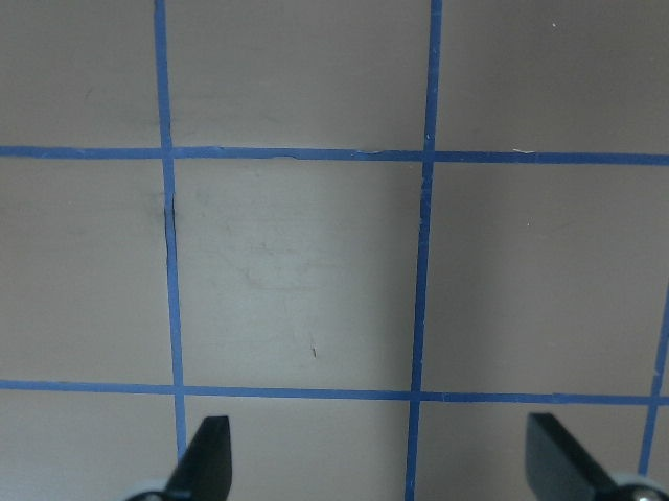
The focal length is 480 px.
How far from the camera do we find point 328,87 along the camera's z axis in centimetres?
43.1

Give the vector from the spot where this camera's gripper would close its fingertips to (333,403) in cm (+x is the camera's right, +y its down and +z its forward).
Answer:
(-1.7, 9.8, 33.1)

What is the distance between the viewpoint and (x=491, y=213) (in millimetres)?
451

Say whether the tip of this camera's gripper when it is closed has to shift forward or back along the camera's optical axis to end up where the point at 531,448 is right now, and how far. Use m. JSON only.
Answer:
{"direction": "back", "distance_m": 0.018}

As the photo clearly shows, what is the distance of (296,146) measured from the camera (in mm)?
443

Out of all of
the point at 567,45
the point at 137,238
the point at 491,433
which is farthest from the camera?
the point at 491,433

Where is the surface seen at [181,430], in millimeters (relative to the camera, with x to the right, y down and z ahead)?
(-163, 188, 501)

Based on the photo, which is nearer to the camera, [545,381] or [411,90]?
[411,90]

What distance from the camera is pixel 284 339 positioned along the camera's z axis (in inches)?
18.87

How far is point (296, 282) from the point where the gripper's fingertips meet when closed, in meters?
0.313

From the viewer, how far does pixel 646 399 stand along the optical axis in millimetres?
484

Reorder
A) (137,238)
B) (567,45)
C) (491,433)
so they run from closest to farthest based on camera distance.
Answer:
1. (567,45)
2. (137,238)
3. (491,433)

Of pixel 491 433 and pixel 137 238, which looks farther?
pixel 491 433

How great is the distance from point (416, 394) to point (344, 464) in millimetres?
109

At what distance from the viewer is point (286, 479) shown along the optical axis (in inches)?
20.07

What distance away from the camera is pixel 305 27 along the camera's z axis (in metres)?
0.422

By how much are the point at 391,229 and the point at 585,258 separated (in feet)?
0.611

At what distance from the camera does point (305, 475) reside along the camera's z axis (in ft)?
1.668

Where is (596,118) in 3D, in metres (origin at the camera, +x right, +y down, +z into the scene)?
(0.230, -0.118, 0.432)

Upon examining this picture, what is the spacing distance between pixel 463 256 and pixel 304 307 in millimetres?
160

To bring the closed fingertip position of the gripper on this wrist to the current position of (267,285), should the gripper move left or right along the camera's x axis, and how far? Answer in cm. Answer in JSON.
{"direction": "left", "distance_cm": 8.2}

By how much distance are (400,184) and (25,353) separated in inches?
16.19

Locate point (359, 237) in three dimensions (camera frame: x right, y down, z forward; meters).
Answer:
(0.019, -0.012, 0.458)

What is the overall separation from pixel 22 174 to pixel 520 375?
51.7 centimetres

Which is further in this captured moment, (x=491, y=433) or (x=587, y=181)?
(x=491, y=433)

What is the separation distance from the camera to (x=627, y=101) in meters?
0.429

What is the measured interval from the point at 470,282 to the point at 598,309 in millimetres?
127
